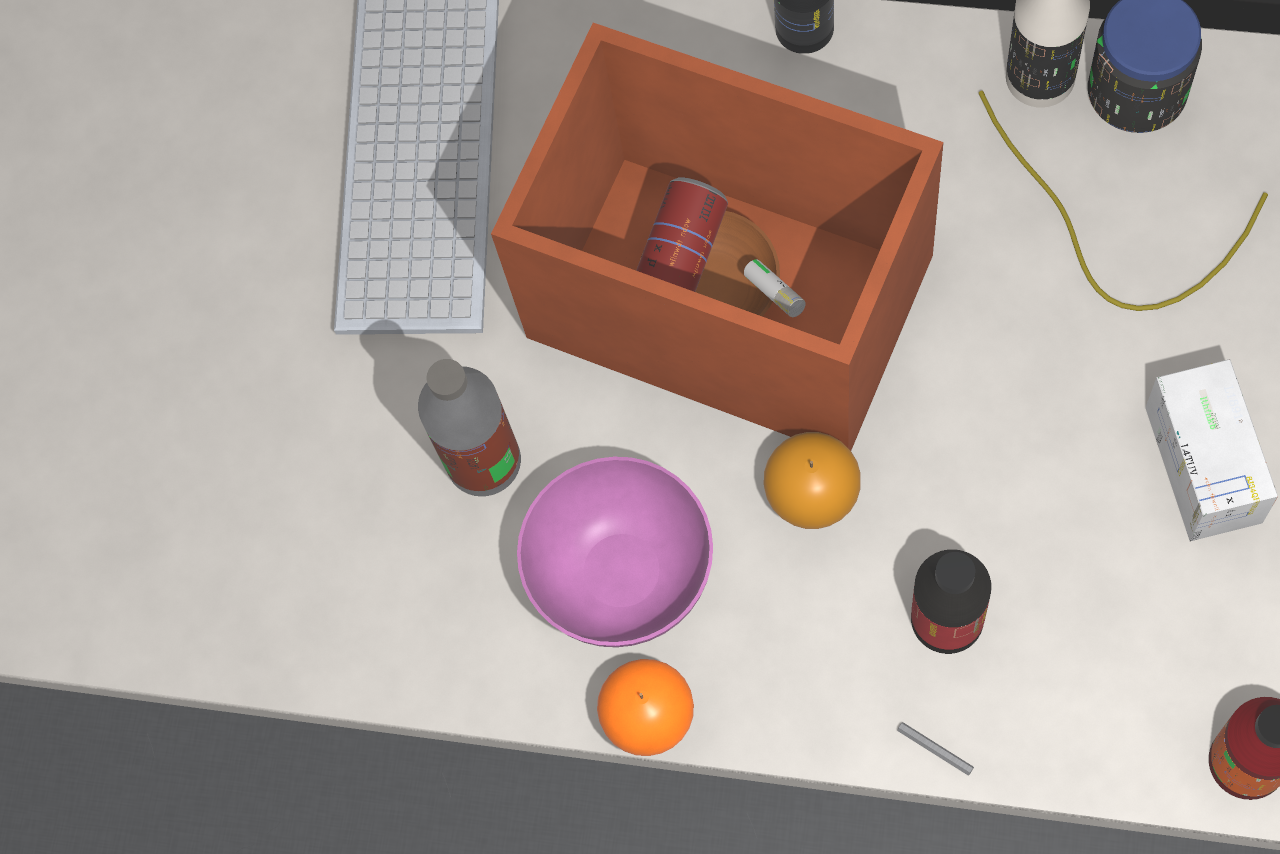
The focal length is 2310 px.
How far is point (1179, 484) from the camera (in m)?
1.887
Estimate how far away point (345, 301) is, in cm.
201.8
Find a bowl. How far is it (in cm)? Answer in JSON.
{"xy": [615, 551], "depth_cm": 193.5}
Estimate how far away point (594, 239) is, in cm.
203.4
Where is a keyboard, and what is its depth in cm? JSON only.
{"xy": [418, 168], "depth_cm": 205.6}
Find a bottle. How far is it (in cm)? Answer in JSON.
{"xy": [469, 428], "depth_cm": 182.5}
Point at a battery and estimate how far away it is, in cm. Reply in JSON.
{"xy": [774, 288], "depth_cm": 194.8}
